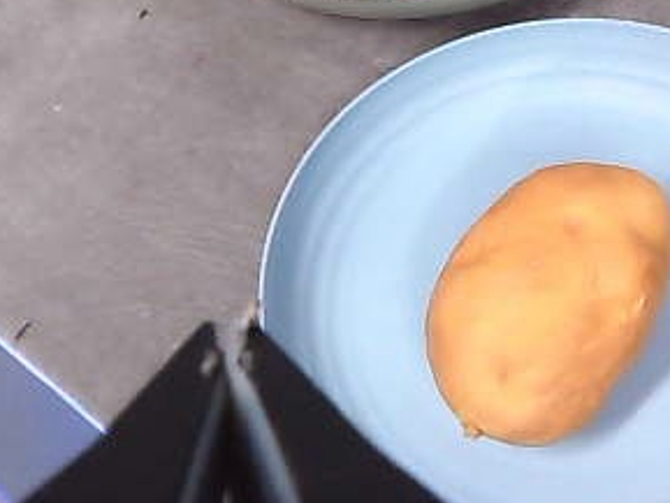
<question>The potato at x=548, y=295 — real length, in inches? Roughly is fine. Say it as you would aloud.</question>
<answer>Four inches</answer>
